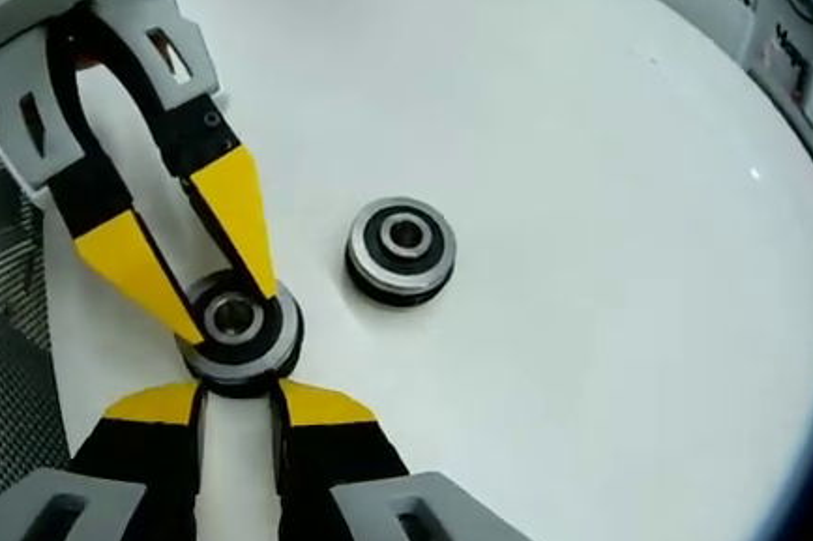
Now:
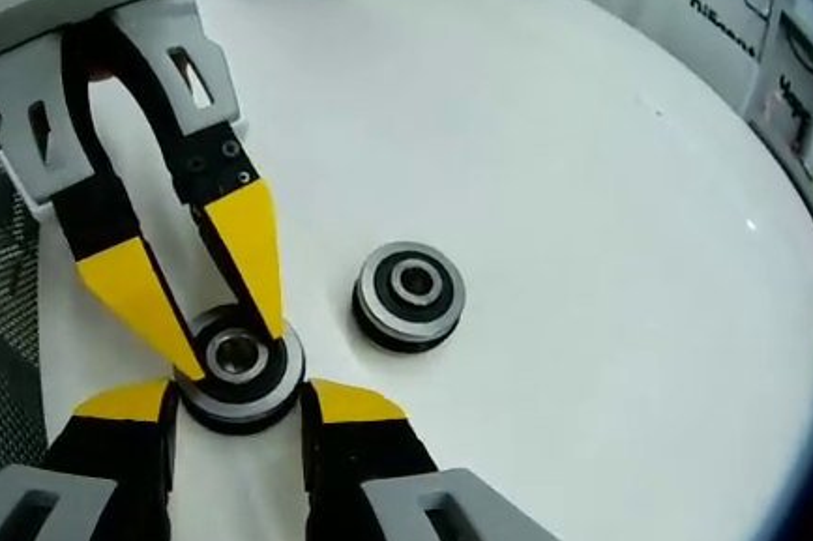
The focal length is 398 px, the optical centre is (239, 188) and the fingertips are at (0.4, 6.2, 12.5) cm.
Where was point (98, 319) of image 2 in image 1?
[100, 293]
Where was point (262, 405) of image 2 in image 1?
[260, 365]
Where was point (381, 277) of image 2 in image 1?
[371, 233]
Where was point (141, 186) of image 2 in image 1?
[133, 165]
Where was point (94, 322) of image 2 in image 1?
[98, 299]
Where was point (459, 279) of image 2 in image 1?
[449, 231]
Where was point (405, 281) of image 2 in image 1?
[395, 235]
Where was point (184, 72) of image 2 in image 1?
[164, 51]
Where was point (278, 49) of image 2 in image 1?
[262, 20]
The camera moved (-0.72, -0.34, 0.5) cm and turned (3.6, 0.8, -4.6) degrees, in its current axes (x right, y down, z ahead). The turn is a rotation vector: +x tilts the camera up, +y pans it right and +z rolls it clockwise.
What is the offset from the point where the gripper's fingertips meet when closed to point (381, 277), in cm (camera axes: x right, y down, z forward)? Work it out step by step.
Same point in image 1: (371, 233)
Lens distortion: too large to triangulate
Estimated depth ≈ 13.6 cm
Right of the camera ≈ 5.1 cm
Down from the camera ≈ 3.2 cm
From the fingertips = (right, down, depth) - fingertips = (5.1, 3.2, 13.6) - (0.4, 6.2, 12.5) = (4.7, -3.0, 1.1) cm
Between the fingers? no
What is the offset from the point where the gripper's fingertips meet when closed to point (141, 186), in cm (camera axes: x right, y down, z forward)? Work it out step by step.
Same point in image 1: (133, 165)
Lens distortion: too large to triangulate
Estimated depth ≈ 20.5 cm
Right of the camera ≈ -5.2 cm
Down from the camera ≈ -0.1 cm
From the fingertips = (right, down, depth) - fingertips = (-5.2, -0.1, 20.5) - (0.4, 6.2, 12.5) = (-5.6, -6.3, 8.0) cm
Between the fingers? no
